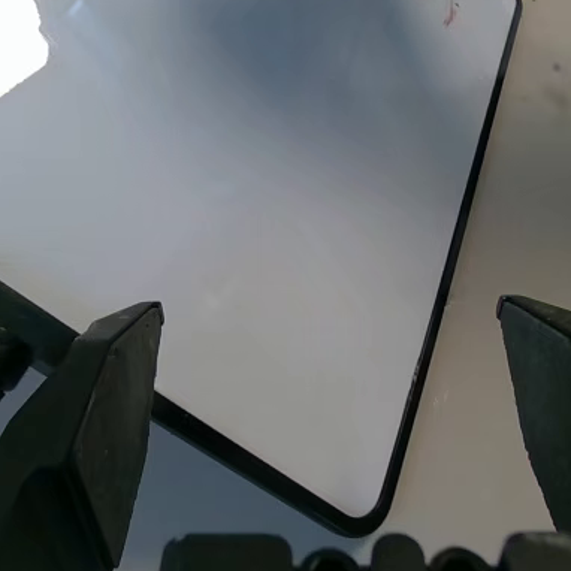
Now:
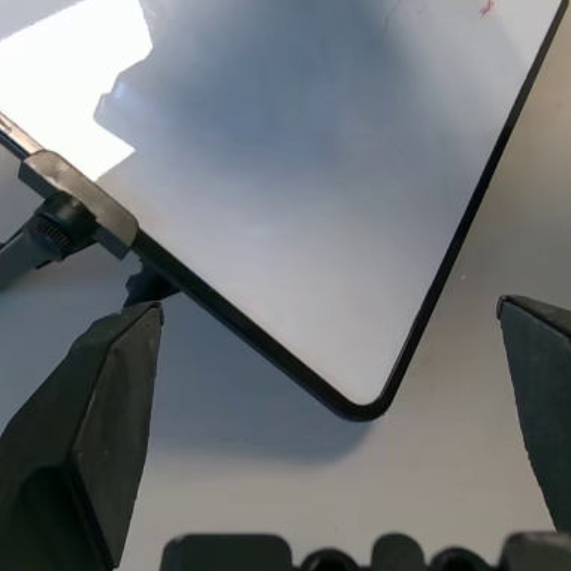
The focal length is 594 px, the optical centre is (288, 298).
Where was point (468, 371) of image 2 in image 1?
[469, 442]
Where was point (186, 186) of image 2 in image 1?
[139, 279]
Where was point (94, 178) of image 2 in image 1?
[23, 290]
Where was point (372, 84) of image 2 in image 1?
[341, 120]
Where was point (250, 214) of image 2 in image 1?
[218, 301]
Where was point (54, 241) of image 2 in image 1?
out of view
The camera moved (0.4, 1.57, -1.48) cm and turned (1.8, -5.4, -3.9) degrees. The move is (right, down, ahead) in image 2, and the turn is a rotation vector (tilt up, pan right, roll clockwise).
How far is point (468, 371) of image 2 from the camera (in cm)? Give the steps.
In image 1: (469, 442)
Lens distortion: small
With the camera's turn undone = (469, 442) rotated by (-1.8, 5.4, 3.9) degrees = (523, 482)
Shift in y = 482 - 371 = 111 px
Pixels from centre = 482 - 298 = 184 px
Depth = (focal length * move down - pixels from centre * move ahead) / shift = (594 * 1.57 - 184 * (-1.48)) / 111 = (932.58 - (-272.32)) / 111 = 1204.9 / 111 = 10.9 cm
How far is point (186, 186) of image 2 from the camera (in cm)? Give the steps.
In image 1: (139, 279)
Lens distortion: small
With the camera's turn undone = (139, 279) rotated by (-1.8, 5.4, 3.9) degrees = (198, 290)
Shift in y = 290 - 186 = 104 px
Pixels from centre = 290 - 298 = -8 px
Depth = (focal length * move down - pixels from centre * move ahead) / shift = (594 * 1.57 - (-8) * (-1.48)) / 104 = (932.58 - 11.84) / 104 = 920.74 / 104 = 8.9 cm
